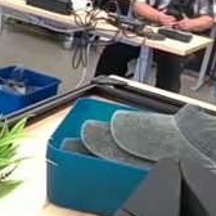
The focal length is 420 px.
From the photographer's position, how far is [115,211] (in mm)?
451

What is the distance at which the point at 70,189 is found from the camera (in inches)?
18.04

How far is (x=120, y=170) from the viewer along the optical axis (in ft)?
1.43

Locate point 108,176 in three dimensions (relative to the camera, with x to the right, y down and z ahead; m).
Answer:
(0.002, 0.073, 0.441)

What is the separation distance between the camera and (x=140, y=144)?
465 mm

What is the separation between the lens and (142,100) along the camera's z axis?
856 mm

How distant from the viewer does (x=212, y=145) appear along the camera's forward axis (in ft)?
1.47

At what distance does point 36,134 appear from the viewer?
2.072 ft

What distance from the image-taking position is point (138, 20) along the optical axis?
2558mm

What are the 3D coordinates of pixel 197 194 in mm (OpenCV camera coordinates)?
(18, 17, 81)

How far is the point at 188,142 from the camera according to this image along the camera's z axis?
0.46 m
